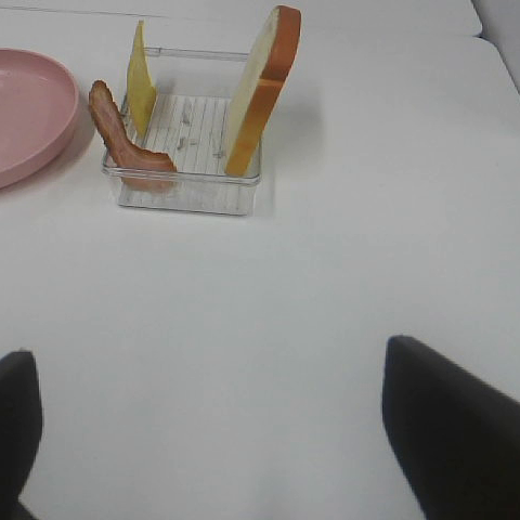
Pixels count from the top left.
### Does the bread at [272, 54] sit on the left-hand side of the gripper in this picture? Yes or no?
no

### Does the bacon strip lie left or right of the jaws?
left

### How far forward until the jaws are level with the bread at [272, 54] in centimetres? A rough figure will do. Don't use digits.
thirty-four centimetres

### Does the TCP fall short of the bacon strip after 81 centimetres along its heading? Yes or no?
no

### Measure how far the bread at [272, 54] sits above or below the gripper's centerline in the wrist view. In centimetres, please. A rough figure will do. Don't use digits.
up by six centimetres

